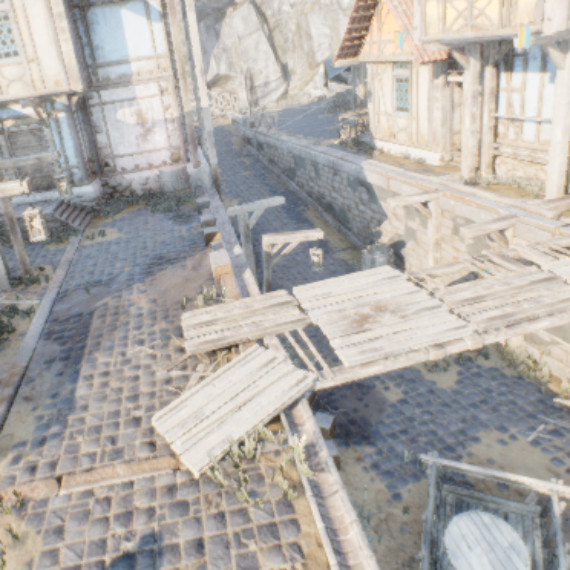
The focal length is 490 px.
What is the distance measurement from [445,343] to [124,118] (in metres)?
12.5

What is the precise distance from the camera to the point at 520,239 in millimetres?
11800

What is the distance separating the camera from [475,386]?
39.5ft

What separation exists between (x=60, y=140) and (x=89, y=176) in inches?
58.0

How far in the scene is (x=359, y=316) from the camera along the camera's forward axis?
831 cm

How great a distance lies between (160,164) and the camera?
16.3 m

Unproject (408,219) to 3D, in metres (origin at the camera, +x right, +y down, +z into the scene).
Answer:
(3.72, -2.10, 15.62)

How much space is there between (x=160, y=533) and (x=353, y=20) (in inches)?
658

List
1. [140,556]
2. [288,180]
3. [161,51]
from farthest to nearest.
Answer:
[288,180], [161,51], [140,556]

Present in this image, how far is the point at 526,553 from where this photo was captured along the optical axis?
6.64 meters

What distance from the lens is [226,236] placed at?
41.3 ft

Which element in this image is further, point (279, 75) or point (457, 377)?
point (279, 75)

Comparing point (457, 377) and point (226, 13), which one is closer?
point (457, 377)

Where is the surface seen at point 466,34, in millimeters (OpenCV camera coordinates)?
(4135, -5806, 11298)

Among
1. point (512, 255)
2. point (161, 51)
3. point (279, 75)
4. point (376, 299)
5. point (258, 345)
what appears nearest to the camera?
point (258, 345)

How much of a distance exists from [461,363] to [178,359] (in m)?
7.66

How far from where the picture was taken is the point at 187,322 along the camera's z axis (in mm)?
8479

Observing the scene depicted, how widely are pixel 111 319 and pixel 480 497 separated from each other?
677cm

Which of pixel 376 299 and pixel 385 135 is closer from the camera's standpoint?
pixel 376 299

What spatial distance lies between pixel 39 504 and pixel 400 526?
6.01 meters

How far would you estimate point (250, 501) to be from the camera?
5.65 meters

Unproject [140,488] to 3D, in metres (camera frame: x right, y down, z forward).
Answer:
(-1.72, 2.33, 5.86)

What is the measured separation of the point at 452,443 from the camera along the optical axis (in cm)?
1064
